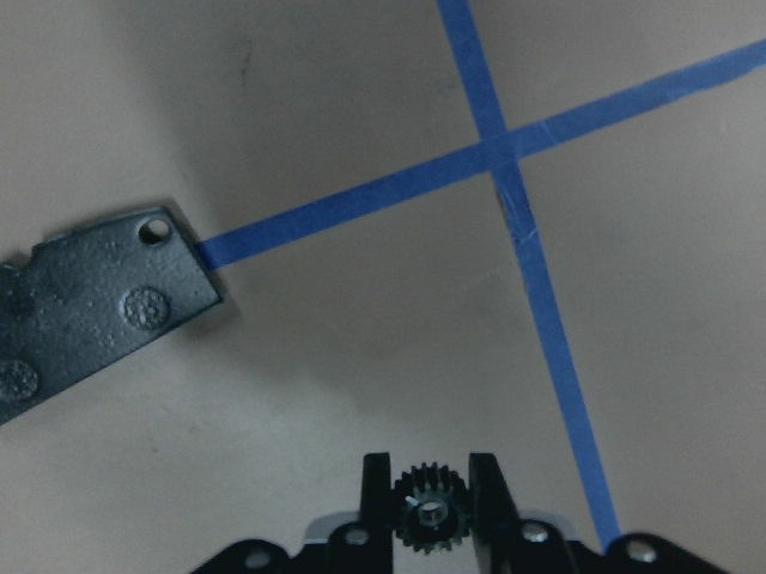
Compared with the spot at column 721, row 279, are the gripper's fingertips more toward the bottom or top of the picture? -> bottom
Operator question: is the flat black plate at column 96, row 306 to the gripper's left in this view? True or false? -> true
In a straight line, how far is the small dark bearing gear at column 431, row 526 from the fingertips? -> about 0.4 in
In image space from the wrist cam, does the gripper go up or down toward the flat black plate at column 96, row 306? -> up
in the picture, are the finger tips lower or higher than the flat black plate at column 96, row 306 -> lower
